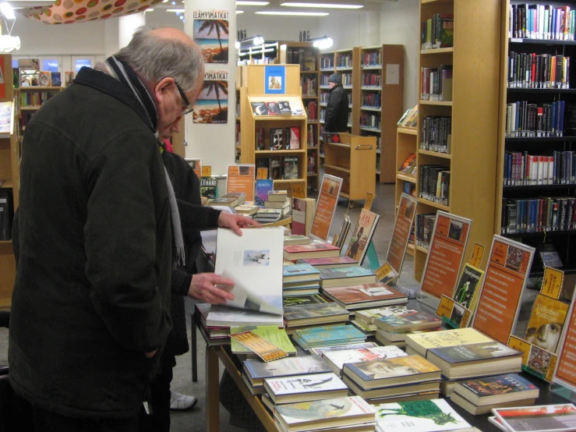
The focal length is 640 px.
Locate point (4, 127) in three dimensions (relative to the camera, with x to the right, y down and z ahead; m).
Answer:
(-2.04, -0.64, 4.63)

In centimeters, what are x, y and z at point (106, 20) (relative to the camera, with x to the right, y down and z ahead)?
(-447, -481, 1585)

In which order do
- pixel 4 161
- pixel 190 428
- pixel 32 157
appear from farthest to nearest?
pixel 4 161
pixel 190 428
pixel 32 157

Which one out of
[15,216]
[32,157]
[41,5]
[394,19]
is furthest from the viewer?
[394,19]

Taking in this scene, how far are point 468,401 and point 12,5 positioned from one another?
6405 mm

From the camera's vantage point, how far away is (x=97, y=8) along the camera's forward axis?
12.3 ft

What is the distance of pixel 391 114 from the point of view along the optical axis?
11852 millimetres

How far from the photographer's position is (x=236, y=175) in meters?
4.72

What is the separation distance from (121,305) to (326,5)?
35.6 feet

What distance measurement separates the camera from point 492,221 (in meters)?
4.98

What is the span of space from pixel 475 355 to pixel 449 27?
146 inches

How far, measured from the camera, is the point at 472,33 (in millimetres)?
4648

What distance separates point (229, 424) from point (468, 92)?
2.96 metres

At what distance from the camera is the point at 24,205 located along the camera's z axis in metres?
1.42

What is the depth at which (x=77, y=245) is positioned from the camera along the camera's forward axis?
1378 millimetres

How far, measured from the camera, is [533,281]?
5340 millimetres

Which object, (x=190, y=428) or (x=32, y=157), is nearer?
(x=32, y=157)

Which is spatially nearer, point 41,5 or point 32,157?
point 32,157

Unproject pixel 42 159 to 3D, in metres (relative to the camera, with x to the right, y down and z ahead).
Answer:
(-0.52, -0.12, 1.36)

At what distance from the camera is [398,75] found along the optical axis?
38.7 feet

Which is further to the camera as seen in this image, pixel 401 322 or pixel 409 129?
pixel 409 129

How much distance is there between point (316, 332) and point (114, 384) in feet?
2.57

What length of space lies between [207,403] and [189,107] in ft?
4.06
